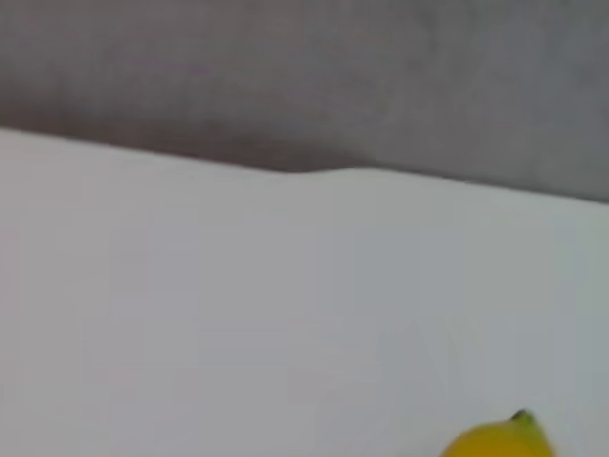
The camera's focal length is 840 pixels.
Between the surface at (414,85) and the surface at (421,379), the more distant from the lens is the surface at (414,85).
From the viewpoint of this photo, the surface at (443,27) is 43.6 centimeters away.
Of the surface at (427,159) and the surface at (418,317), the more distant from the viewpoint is the surface at (427,159).
